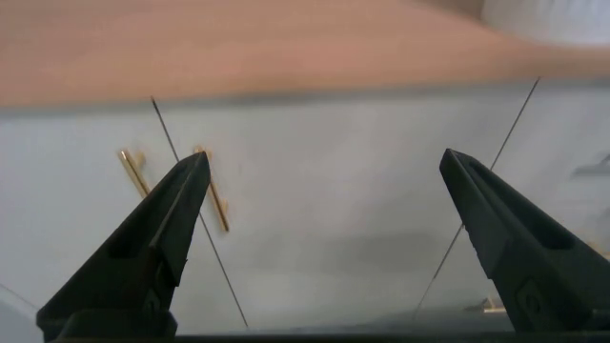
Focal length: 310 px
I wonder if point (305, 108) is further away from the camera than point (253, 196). no
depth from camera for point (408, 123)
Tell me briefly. From the lens, point (408, 123) is about 31.7 centimetres away.
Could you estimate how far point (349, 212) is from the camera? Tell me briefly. Point (349, 212) lies at roughly 42.5 centimetres from the camera.
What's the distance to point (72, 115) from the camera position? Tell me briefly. Point (72, 115) sits 28.6 centimetres from the camera.
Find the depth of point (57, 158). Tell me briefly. Judging by eye, point (57, 158) is 32.3 centimetres from the camera.
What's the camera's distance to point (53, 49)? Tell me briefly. The scene depth at point (53, 49) is 33.4 centimetres.
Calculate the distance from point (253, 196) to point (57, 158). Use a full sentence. Measured in 3D, the distance from point (253, 196) to point (57, 158) is 21.1 centimetres.
